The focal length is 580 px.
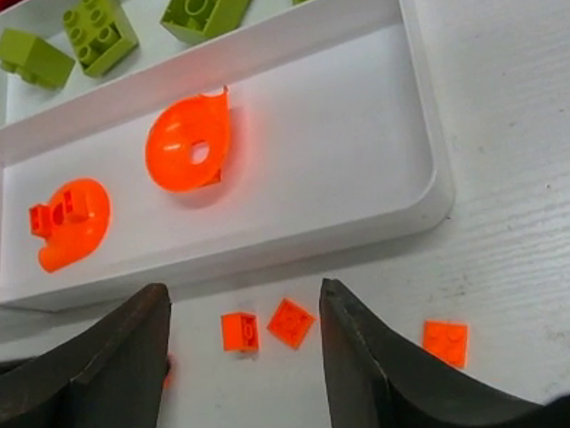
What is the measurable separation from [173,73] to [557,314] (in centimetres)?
20.1

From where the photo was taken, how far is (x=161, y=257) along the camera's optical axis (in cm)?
28.6

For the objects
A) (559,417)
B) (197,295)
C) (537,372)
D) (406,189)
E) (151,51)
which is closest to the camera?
(559,417)

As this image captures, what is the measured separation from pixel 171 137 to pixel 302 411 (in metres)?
0.14

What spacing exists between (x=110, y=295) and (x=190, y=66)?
120mm

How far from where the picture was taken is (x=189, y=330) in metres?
0.27

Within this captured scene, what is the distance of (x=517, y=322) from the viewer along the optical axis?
21.3 cm

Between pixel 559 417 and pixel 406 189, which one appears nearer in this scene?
pixel 559 417

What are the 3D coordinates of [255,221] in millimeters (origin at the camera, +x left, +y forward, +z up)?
(14, 268, -3)

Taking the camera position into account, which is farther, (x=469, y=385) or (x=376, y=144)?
(x=376, y=144)

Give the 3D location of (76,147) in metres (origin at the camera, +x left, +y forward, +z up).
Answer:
(0.122, 0.330, 0.039)

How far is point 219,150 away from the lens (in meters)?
0.27

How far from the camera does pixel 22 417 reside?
0.07m

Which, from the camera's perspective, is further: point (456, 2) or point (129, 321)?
point (456, 2)

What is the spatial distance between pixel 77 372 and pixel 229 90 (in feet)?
0.73

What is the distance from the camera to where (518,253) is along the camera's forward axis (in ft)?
0.72

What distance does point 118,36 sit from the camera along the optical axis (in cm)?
31.1

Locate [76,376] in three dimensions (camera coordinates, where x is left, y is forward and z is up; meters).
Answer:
(0.031, 0.085, -0.024)

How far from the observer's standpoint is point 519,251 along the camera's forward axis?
0.22 metres

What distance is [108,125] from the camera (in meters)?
0.32

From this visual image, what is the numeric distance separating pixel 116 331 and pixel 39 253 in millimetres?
230

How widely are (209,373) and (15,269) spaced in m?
0.14

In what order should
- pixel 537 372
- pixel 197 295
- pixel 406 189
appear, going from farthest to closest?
1. pixel 197 295
2. pixel 406 189
3. pixel 537 372
